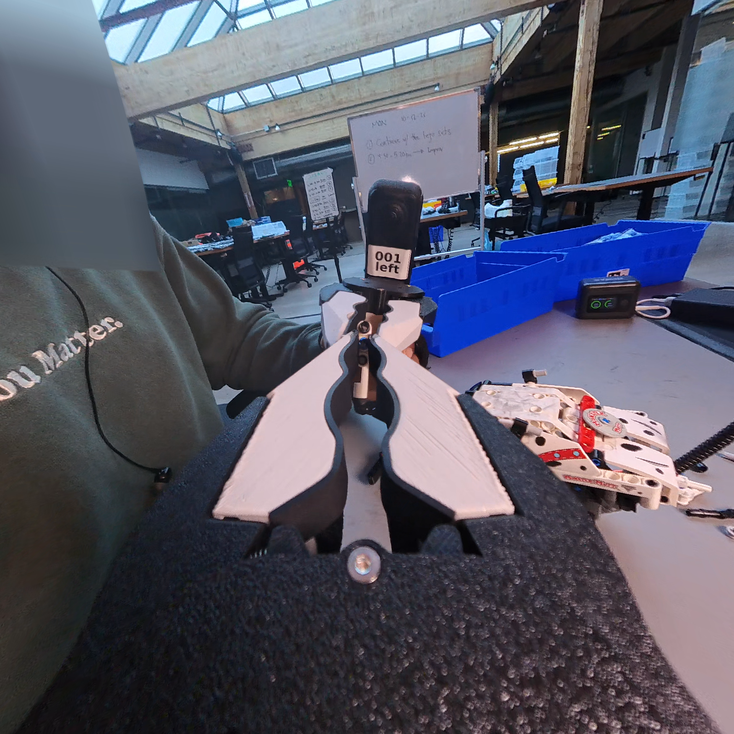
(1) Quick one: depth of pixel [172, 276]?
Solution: 13.9 inches.
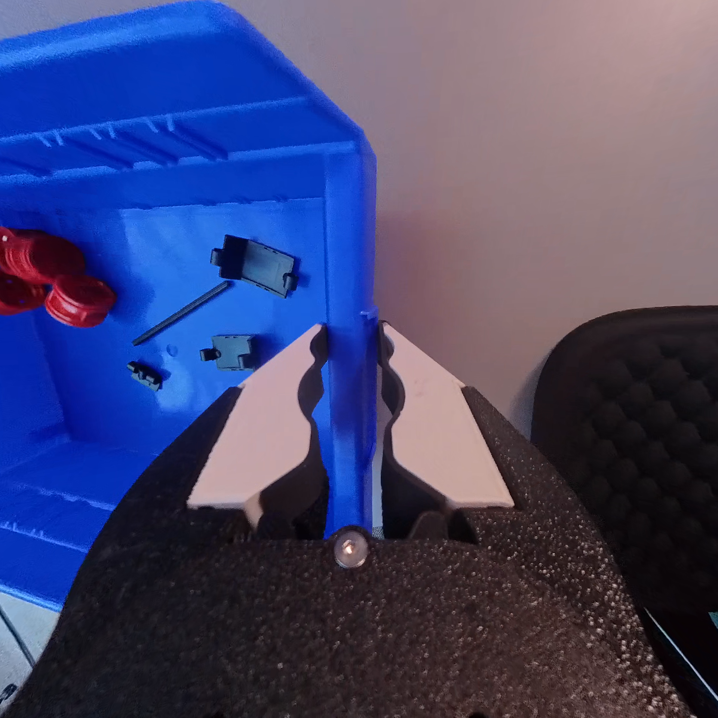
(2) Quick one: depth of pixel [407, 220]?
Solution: 6.8 inches.
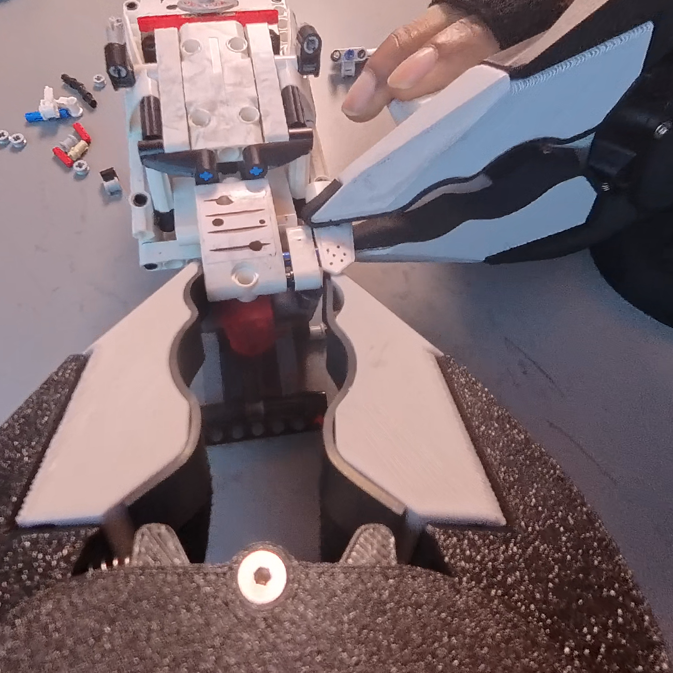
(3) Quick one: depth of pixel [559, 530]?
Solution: 2.7 inches.
